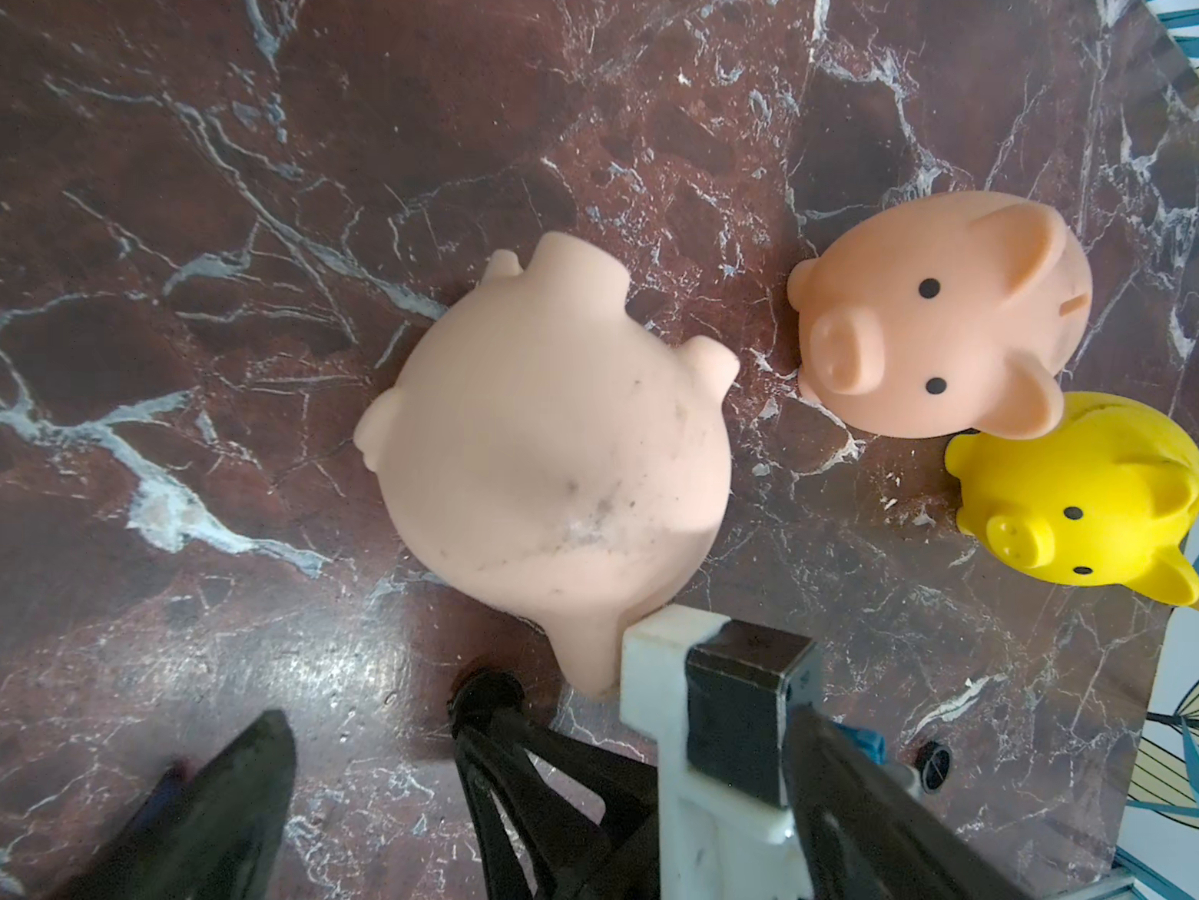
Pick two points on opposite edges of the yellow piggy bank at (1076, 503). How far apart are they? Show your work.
True span ≈ 10.8 cm
Edges: (1062, 583), (1097, 393)
Span in pixels = √((1097 − 1062)² + (583 − 393)²) = 193 px
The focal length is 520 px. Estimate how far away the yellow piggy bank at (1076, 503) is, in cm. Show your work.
Depth = focal length × true span ÷ span in pixels = 520 × 10.8 ÷ 193 = 29.1 cm
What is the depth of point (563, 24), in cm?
21.7
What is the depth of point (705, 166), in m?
0.253
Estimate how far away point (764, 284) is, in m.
0.275
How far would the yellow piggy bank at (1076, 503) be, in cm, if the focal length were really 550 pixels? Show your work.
Depth = focal length × true span ÷ span in pixels = 550 × 10.8 ÷ 193 = 30.8 cm
